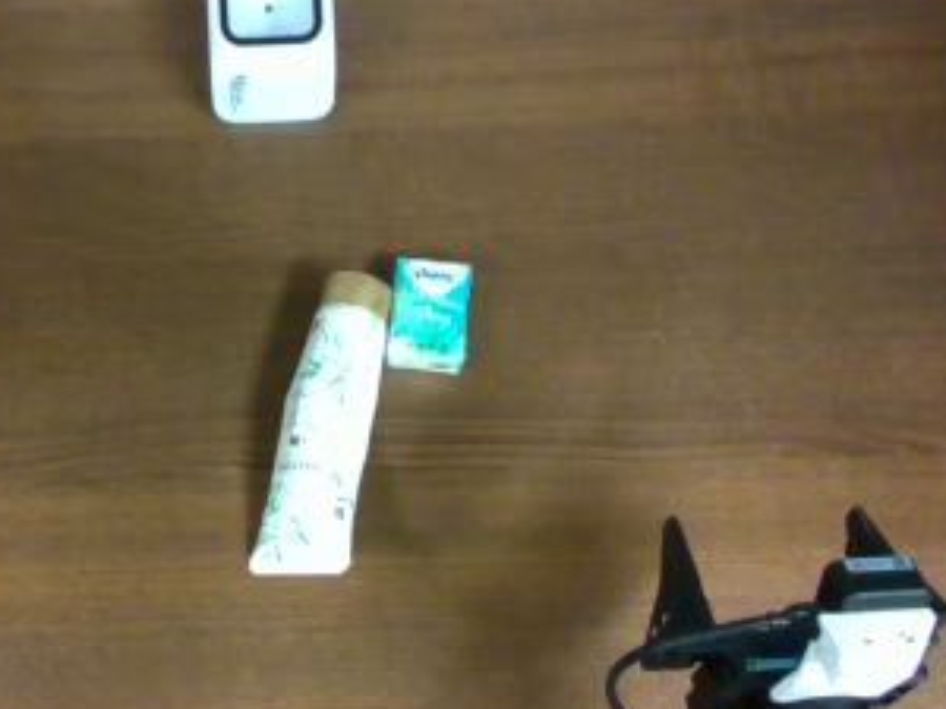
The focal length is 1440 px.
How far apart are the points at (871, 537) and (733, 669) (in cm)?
12.0
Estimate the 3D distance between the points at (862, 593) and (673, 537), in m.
0.109
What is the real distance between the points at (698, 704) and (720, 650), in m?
0.044
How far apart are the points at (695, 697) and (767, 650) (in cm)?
5.4
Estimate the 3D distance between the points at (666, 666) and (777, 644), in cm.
5.8
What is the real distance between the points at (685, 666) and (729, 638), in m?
0.041
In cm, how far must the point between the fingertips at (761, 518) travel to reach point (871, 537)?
5.5
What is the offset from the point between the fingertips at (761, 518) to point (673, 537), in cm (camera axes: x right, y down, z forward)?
-5.2, 0.9, -1.7
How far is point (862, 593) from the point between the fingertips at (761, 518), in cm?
6.5
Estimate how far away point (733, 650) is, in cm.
70.2
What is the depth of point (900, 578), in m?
0.729
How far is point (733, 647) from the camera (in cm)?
70.2
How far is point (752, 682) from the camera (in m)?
0.700
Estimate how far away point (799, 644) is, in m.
0.703
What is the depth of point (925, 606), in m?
0.714
